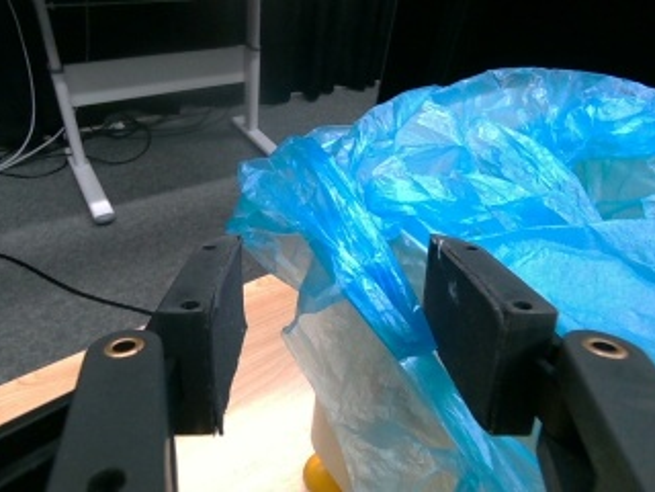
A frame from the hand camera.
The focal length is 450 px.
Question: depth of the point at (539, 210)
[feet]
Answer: 0.5

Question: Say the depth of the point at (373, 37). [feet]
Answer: 8.0

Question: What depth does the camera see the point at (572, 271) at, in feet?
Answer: 0.4

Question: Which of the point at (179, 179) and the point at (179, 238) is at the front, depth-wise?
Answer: point at (179, 238)

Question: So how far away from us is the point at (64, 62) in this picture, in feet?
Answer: 5.1

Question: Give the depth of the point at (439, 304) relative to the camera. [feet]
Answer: 0.3

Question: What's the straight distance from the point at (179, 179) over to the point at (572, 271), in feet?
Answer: 5.6

